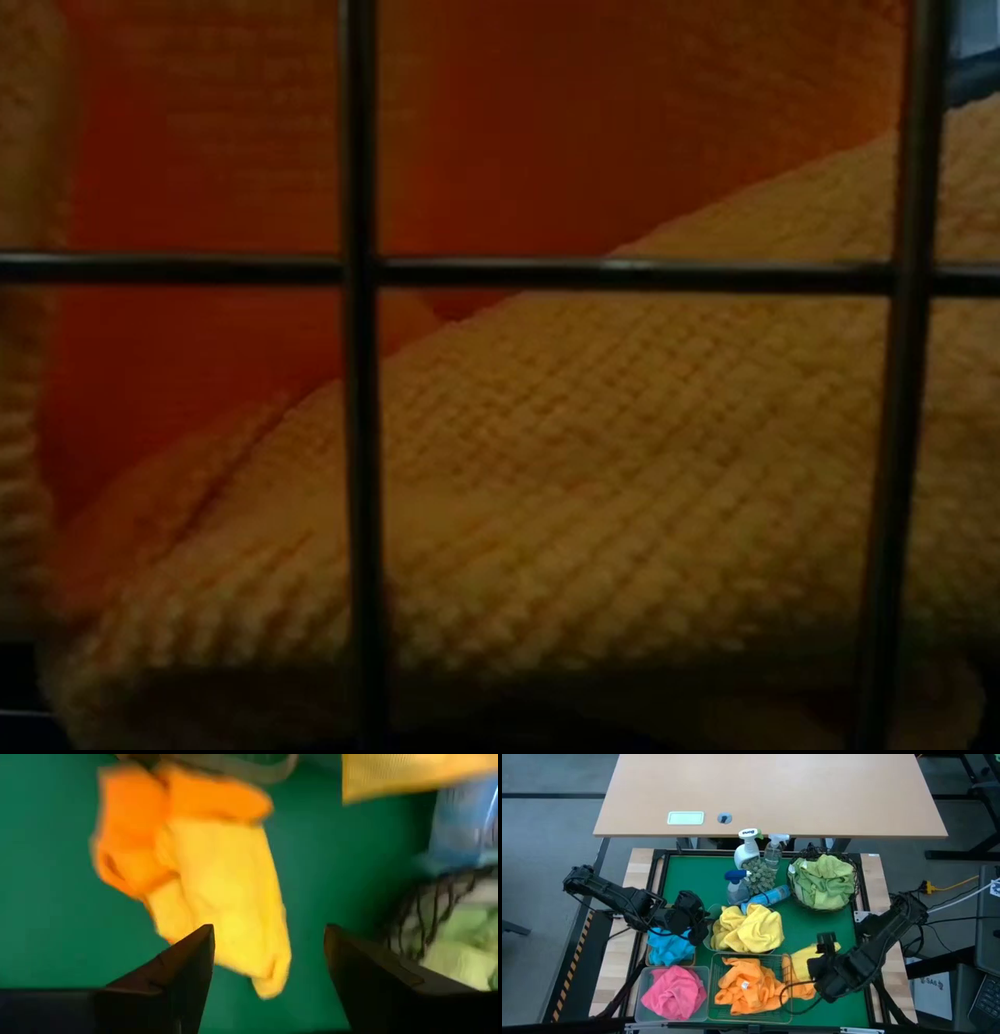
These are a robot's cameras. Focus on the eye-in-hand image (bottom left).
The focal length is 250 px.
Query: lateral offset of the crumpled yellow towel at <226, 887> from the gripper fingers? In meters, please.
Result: 0.033 m to the left
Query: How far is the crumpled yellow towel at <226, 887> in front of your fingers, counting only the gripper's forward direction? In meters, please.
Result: 0.147 m
